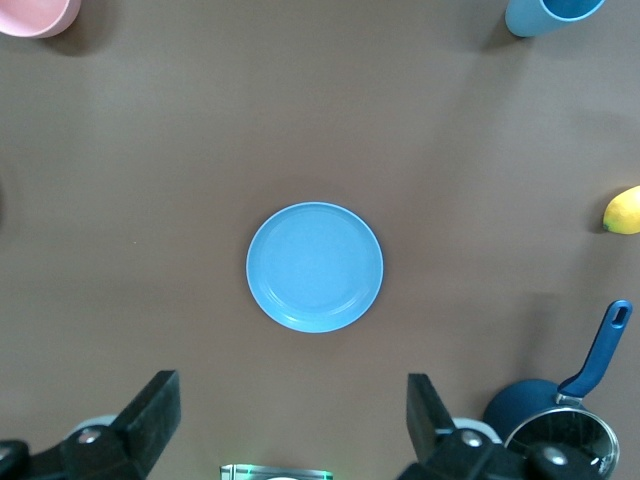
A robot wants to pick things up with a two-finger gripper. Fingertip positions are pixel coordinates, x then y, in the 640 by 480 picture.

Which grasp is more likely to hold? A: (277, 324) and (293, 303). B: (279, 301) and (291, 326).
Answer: A

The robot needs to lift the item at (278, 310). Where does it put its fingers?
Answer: [[294, 340], [315, 297]]

